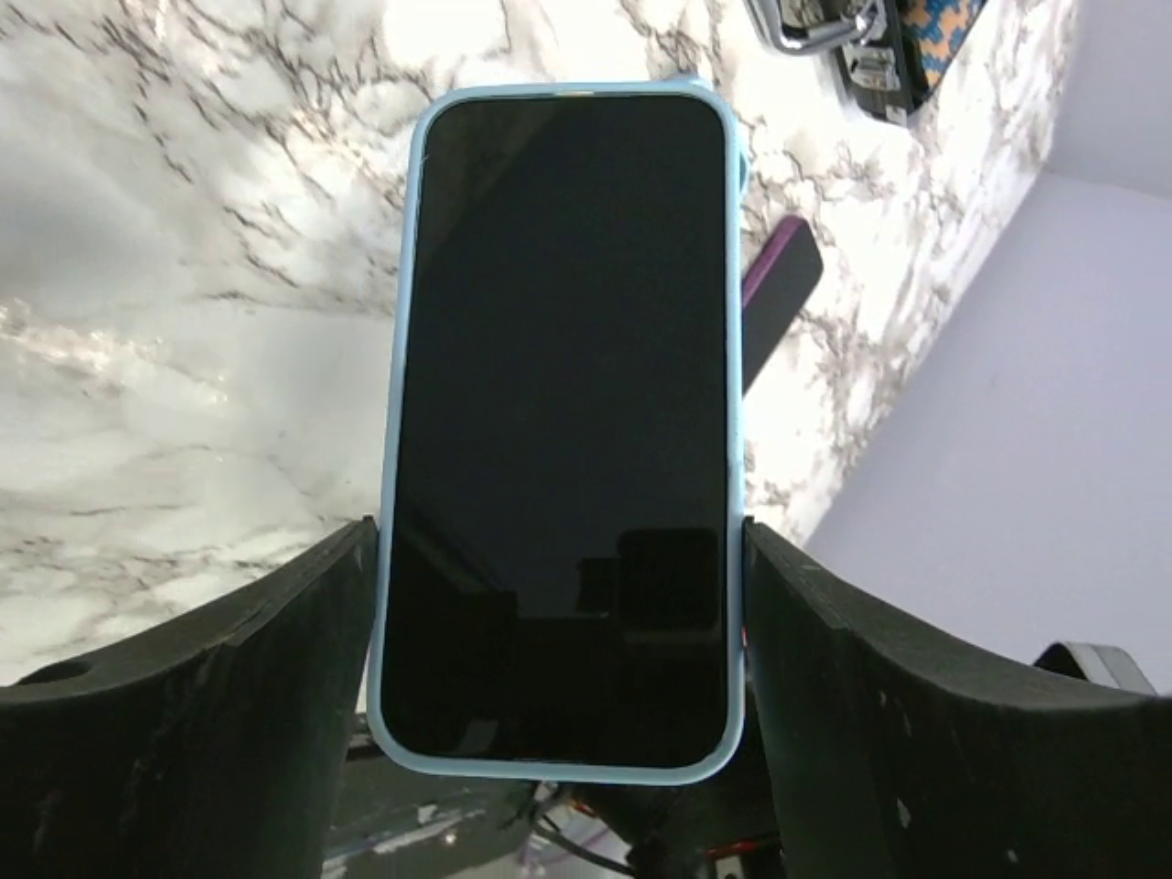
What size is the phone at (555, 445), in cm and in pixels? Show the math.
Physical size ≈ 13.9 cm
Opposite edges: (555, 85), (555, 779)
Size in the image = 779 - 85 = 694 px
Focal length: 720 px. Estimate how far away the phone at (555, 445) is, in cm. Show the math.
Depth = focal length · physical size / size in the image = 720 · 13.9 / 694 = 14.4 cm
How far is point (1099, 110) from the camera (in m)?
0.719
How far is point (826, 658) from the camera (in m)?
0.090
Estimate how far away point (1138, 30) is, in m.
0.620
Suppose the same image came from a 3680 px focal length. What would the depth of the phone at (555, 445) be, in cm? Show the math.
Depth = focal length · physical size / size in the image = 3680 · 13.9 / 694 = 73.7 cm
